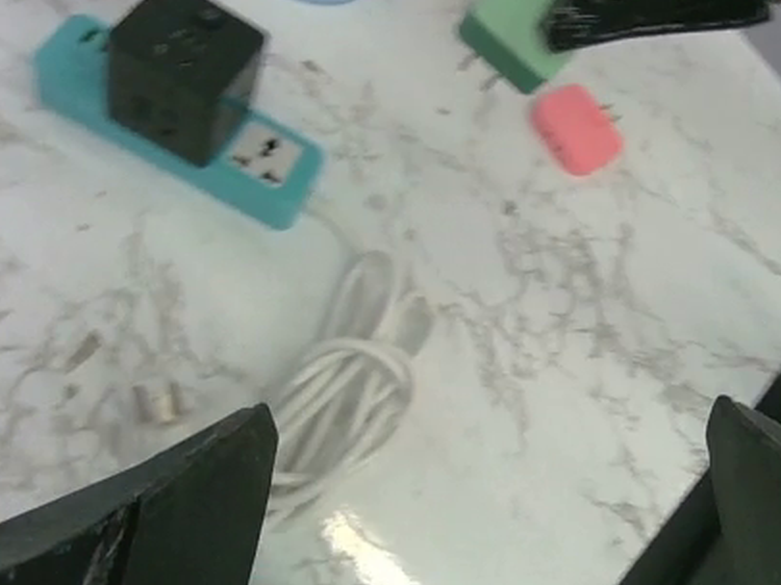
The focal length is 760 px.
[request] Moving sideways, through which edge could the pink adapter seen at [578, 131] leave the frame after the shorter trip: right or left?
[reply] right
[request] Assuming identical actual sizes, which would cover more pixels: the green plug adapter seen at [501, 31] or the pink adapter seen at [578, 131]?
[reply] the green plug adapter
